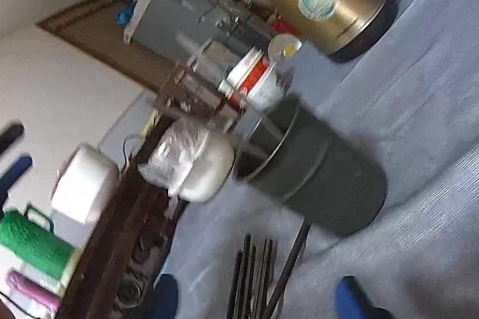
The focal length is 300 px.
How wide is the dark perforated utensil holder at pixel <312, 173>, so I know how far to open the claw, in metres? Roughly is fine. 0.06 m
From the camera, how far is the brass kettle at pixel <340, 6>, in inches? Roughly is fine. 13 in
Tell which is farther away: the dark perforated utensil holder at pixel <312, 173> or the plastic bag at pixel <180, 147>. the plastic bag
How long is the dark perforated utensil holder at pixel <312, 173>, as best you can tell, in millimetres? 123 mm
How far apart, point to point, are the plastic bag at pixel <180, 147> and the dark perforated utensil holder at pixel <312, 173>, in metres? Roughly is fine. 0.44 m
